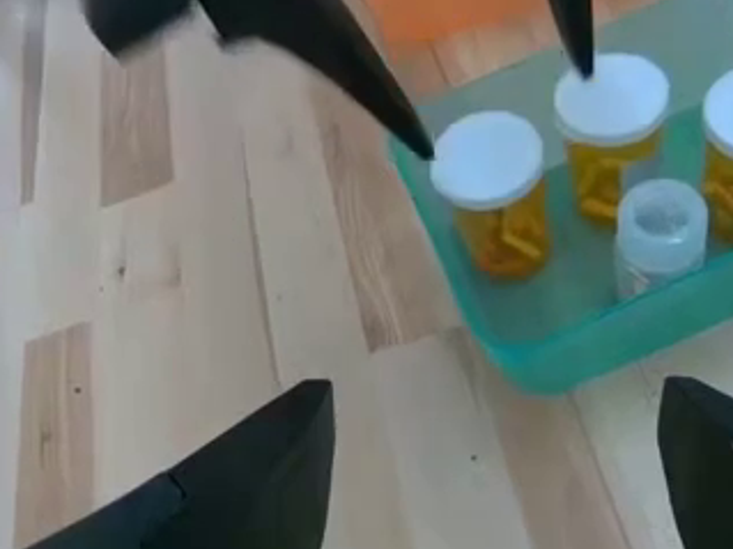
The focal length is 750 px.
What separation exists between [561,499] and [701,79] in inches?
8.31

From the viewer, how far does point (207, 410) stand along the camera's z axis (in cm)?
35.0

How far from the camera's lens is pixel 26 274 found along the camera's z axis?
16.96 inches

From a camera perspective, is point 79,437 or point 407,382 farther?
point 79,437

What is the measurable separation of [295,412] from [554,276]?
0.843 ft

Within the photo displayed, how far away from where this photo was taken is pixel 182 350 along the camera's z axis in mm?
372

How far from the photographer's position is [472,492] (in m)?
0.294

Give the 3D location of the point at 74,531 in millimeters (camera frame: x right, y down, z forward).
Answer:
(-26, 23, 67)

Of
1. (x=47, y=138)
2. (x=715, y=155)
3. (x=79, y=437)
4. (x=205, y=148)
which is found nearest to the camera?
(x=715, y=155)

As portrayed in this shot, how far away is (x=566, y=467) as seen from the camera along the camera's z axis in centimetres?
28.7

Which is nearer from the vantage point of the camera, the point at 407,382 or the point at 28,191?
the point at 407,382

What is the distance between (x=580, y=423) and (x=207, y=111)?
0.293 meters

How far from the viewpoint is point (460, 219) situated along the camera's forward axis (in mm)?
304

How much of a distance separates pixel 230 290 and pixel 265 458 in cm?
30.8

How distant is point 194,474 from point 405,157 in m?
0.245

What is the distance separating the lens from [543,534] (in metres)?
0.277

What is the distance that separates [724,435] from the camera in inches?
3.15

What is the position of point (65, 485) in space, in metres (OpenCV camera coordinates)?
(-0.138, 0.097, 0.351)

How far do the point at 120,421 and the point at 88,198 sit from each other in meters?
0.152

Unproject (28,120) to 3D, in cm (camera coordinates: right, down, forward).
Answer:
(-22.1, -10.1, 50.7)

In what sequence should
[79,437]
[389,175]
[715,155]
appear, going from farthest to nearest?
[389,175] > [79,437] > [715,155]

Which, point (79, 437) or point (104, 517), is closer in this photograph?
point (104, 517)

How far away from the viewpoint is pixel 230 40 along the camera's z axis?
21.4 cm
